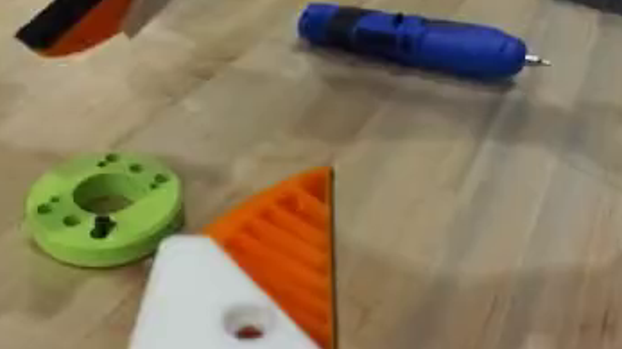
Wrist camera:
depth from camera for the point at (x=520, y=204)
A rough figure will do.
Answer: ~45 centimeters
How far into the scene is the point at (x=359, y=306), counting from the camera? A rough figure will do.
Answer: ~37 centimeters
40 centimeters — is the point at (x=515, y=136) closer than that to the camera?
Answer: no
Give me the depth of the point at (x=359, y=99). A rough figure will do.
Answer: ~55 centimeters
Depth estimate for the point at (x=443, y=47), please. A rough figure will do.
Answer: ~56 centimeters
What's the camera depth reading for the point at (x=569, y=255)? A rough figure will do.
Answer: ~42 centimeters
What's the 3D distance the point at (x=359, y=99) to the point at (x=520, y=204)? A rough figure will do.
Answer: ~16 centimeters
